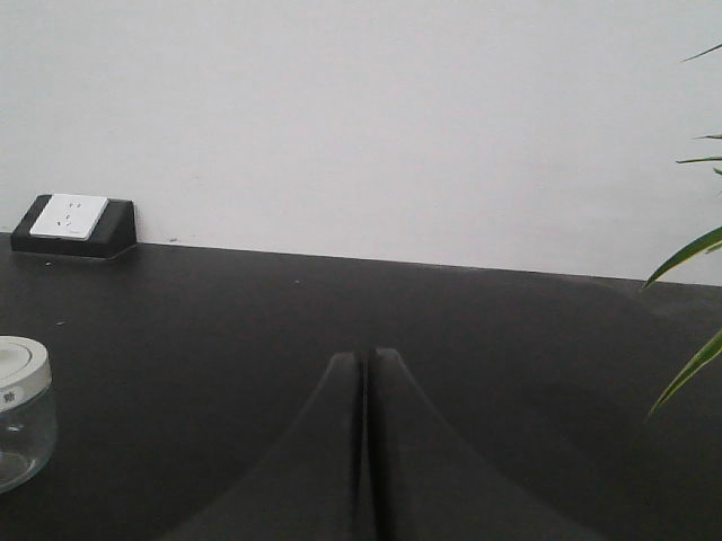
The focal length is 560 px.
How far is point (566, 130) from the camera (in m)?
0.81
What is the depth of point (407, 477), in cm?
7.4
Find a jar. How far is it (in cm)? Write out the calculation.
Position in the image: (20, 413)
Edge pixels: (28, 338), (28, 479)
Apparent span = 479 - 338 = 141 px
Physical span ≈ 9.3 cm
Distance from the camera = focal length × physical span / apparent span = 560 × 9.3 / 141 = 36.9 cm
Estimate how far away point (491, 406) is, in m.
0.50
